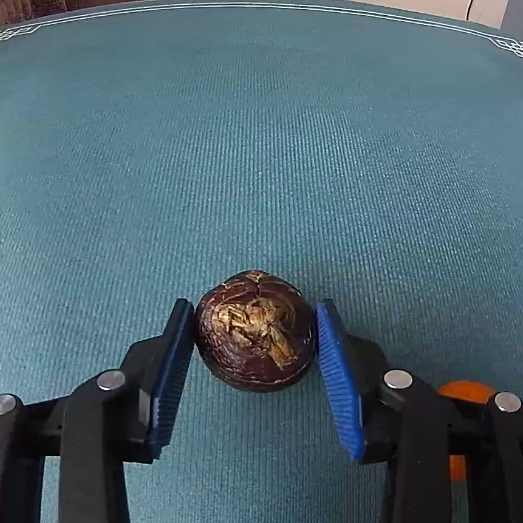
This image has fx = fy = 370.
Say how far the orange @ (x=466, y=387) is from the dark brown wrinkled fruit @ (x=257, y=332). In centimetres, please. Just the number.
8.0

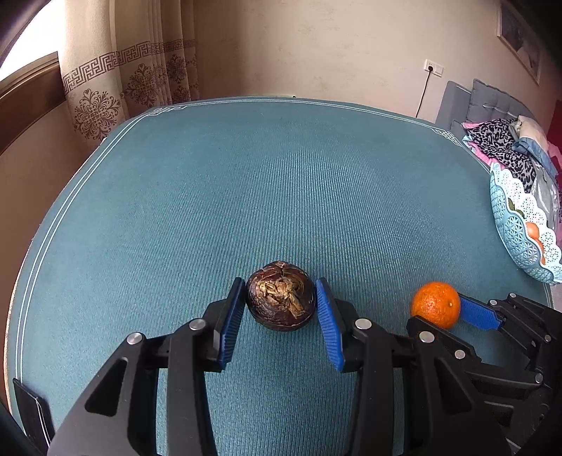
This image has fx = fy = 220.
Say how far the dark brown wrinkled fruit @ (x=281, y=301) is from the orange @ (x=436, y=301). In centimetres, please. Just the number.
10.1

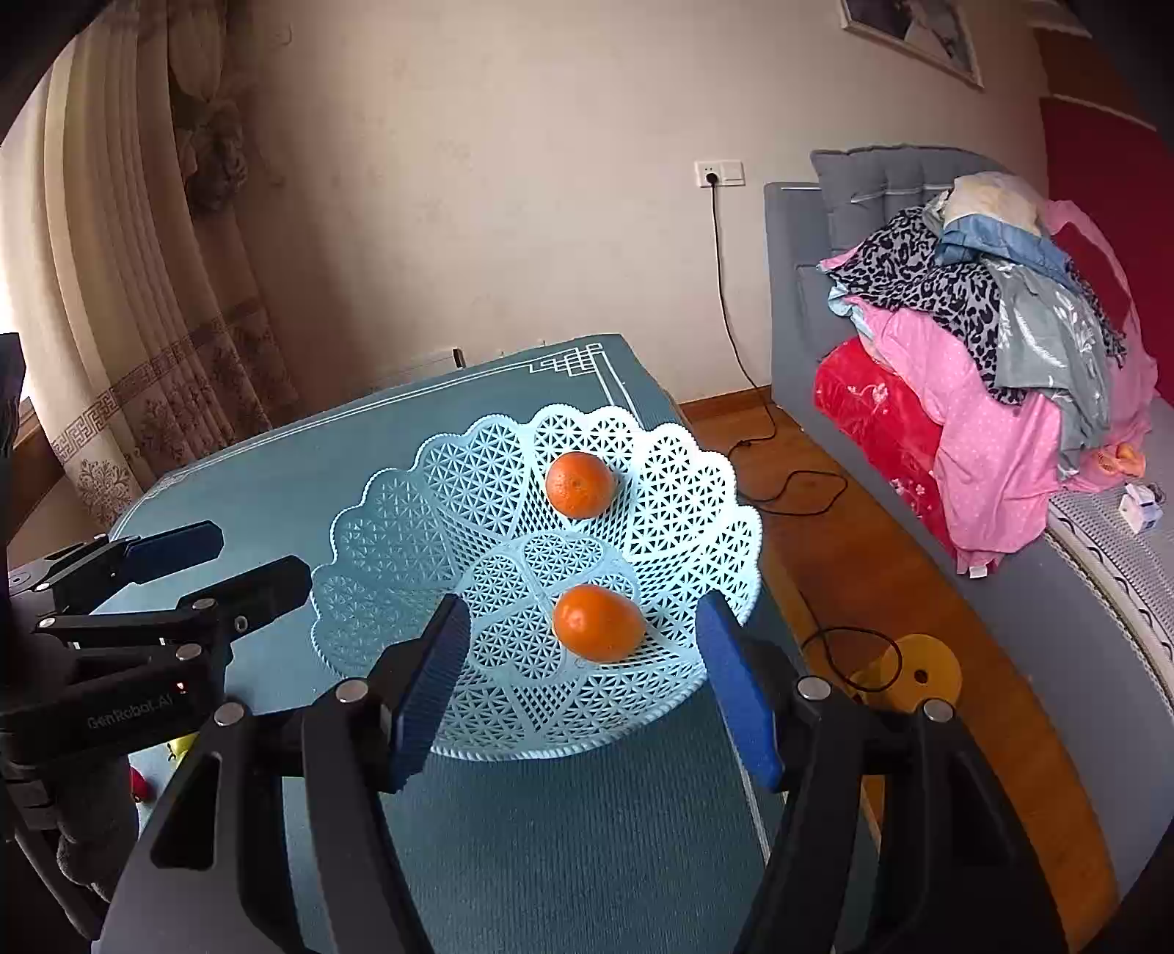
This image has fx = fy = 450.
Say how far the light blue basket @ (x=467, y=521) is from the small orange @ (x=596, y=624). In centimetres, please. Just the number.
12.4

